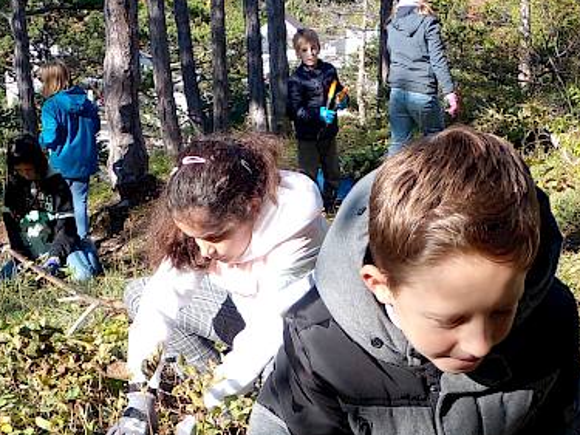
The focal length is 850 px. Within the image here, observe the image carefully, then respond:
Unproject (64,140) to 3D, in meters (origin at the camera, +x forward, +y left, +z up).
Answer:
(6.74, 1.77, 0.61)

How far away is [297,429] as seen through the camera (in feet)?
4.65

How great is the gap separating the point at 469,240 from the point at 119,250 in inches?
258

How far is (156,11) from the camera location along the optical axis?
16.7m

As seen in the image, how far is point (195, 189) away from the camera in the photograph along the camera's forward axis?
7.62 ft

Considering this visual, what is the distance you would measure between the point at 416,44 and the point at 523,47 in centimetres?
649

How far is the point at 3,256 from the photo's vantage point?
6.00 metres

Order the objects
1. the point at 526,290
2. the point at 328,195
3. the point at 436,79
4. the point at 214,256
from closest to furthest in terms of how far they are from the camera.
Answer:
1. the point at 526,290
2. the point at 214,256
3. the point at 436,79
4. the point at 328,195

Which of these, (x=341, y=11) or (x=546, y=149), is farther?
(x=341, y=11)

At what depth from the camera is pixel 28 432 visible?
2.49 metres

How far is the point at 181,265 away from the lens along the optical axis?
2538mm

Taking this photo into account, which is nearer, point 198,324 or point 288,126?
point 198,324

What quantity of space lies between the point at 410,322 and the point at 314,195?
1.24 meters

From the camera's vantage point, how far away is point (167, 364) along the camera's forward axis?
8.93ft

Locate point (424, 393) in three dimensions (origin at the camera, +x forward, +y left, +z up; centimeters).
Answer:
(138, -22, -29)

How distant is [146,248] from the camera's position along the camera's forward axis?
9.24 feet

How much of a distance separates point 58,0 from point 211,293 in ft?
81.2

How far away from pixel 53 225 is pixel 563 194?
12.0 ft

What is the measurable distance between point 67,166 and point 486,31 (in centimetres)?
800

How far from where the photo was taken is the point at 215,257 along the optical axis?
2.44 m

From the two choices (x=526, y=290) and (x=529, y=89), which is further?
(x=529, y=89)

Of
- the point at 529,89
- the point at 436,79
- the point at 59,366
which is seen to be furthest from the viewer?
the point at 529,89

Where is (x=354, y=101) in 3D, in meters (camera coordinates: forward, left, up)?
(37.79, -2.91, 5.17)
